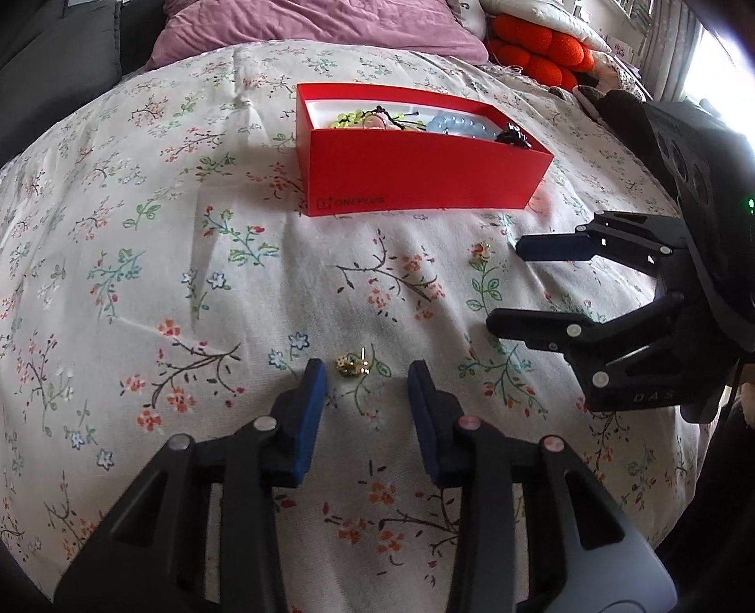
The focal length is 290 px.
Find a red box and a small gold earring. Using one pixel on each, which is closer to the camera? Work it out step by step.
Red box: pixel (424, 169), depth ≈ 15.8 cm
Small gold earring: pixel (351, 365), depth ≈ 11.9 cm
Compare the depths: 11.9 < 15.8
Closer: small gold earring
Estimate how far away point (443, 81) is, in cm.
34.6
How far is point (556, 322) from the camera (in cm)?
10.9
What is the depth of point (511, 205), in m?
0.202
